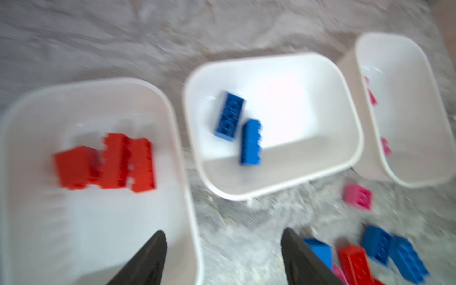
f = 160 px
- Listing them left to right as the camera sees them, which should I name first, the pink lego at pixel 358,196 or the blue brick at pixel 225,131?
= the blue brick
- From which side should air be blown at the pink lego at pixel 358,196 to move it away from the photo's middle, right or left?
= left
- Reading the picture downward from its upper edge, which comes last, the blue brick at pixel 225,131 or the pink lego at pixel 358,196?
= the pink lego
